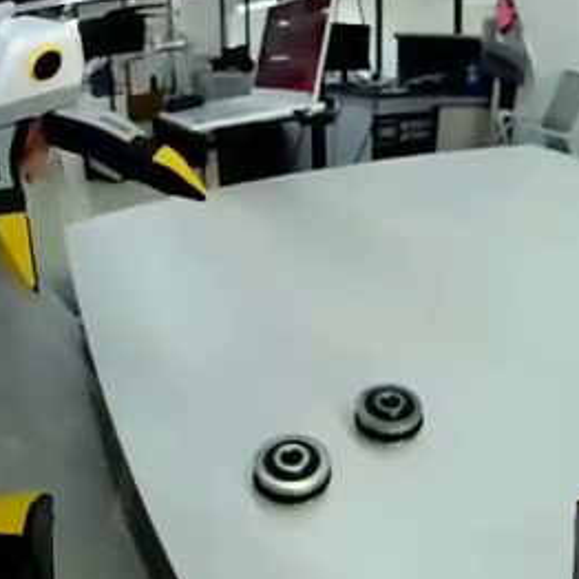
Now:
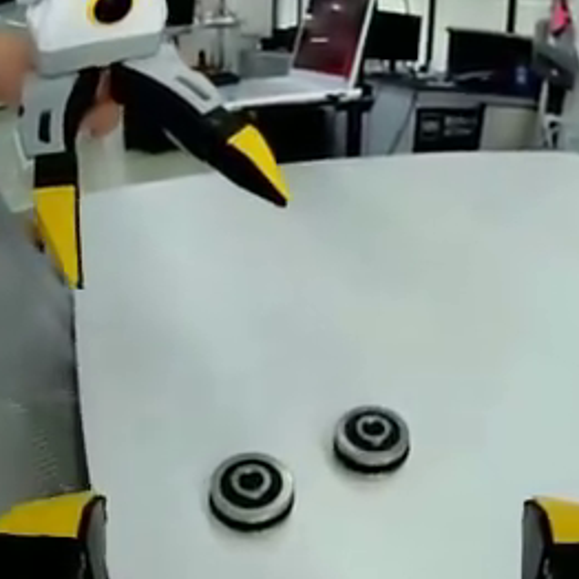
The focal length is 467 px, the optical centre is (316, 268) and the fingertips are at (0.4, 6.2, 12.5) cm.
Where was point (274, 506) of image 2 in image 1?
[314, 479]
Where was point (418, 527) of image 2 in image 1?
[444, 484]
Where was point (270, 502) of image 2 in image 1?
[310, 476]
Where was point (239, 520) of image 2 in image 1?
[284, 494]
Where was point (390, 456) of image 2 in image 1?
[407, 425]
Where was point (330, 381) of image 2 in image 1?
[339, 366]
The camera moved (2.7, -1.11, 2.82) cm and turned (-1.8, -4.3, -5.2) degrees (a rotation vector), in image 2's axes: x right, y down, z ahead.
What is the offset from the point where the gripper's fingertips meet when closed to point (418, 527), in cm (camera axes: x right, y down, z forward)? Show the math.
Same point in image 1: (444, 484)
Lens distortion: too large to triangulate
Depth by eye ≈ 21.1 cm
Right of the camera ≈ 5.3 cm
Down from the camera ≈ 13.4 cm
From the fingertips = (right, down, depth) - fingertips = (5.3, 13.4, 21.1) - (0.4, 6.2, 12.5) = (4.9, 7.2, 8.6) cm
Would closing now pinch that exact spot? no
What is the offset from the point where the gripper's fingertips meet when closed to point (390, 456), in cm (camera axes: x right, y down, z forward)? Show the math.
Same point in image 1: (407, 425)
Lens distortion: large, but it mostly cancels out here
Without the rotation = (407, 425) rotated by (1.8, 4.3, 5.2) degrees = (429, 420)
Shift in x = 429 - 390 = 39 px
Pixels from centre = 429 - 316 = 113 px
Depth = (focal length × move right - pixels from centre × move ahead) / shift = (467 × 2.7 - 113 × 2.82) / 39 = (1260.9 - 318.66) / 39 = 942.24 / 39 = 24.2 cm
Right of the camera ≈ 4.1 cm
Down from the camera ≈ 10.4 cm
From the fingertips = (right, down, depth) - fingertips = (4.1, 10.4, 24.2) - (0.4, 6.2, 12.5) = (3.7, 4.2, 11.7) cm
Would closing now pinch that exact spot? no
